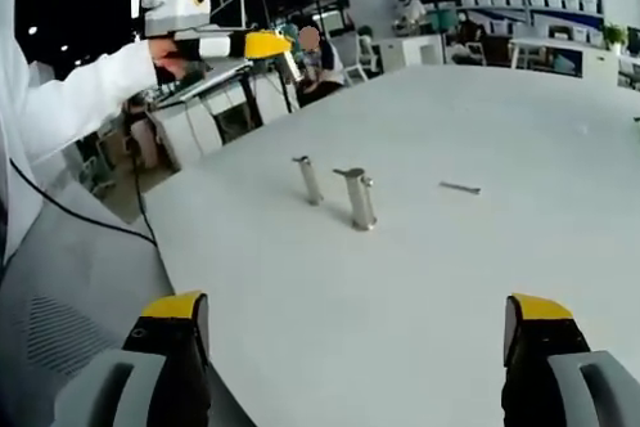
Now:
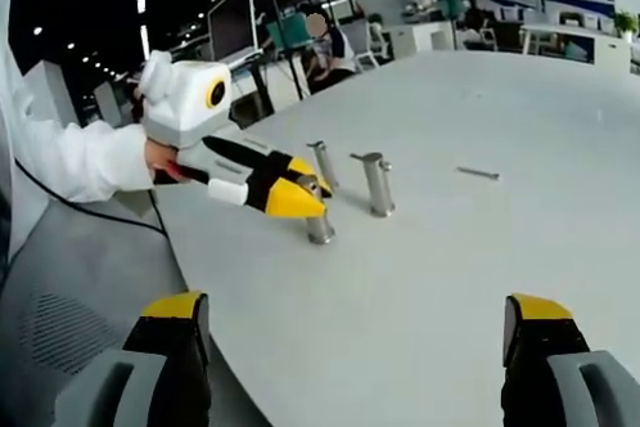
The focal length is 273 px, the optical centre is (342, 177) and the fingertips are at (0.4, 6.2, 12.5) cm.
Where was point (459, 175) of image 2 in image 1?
[442, 190]
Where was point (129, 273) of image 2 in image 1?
[118, 278]
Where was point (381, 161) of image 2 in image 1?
[362, 177]
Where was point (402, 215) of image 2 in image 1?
[385, 228]
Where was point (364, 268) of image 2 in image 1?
[347, 278]
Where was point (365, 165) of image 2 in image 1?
[348, 180]
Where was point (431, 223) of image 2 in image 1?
[412, 236]
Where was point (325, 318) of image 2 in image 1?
[311, 324]
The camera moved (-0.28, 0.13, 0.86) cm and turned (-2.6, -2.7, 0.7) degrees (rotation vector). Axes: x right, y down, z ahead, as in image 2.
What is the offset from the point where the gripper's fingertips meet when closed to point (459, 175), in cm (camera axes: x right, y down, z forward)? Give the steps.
Same point in image 1: (442, 190)
Lens distortion: small
Corrected for the turn = (442, 190) rotated by (2.6, 2.7, -0.7) degrees = (457, 176)
Shift in x = 457 - 459 = -2 px, too small to triangulate
Depth ~ 29.7 cm
Right of the camera ~ 13.7 cm
Down from the camera ~ -0.3 cm
Offset = (right, down, depth) - fingertips = (13.7, -0.3, 29.7) - (0.4, 6.2, 12.5) = (13.3, -6.5, 17.2) cm
Would the fingertips close on that exact spot? no
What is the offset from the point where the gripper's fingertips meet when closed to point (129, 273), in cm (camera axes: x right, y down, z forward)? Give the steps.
Same point in image 1: (118, 278)
Lens distortion: too large to triangulate
Depth ~ 22.0 cm
Right of the camera ~ -23.8 cm
Down from the camera ~ 10.6 cm
Offset = (right, down, depth) - fingertips = (-23.8, 10.6, 22.0) - (0.4, 6.2, 12.5) = (-24.2, 4.4, 9.5) cm
Would the fingertips close on that exact spot? no
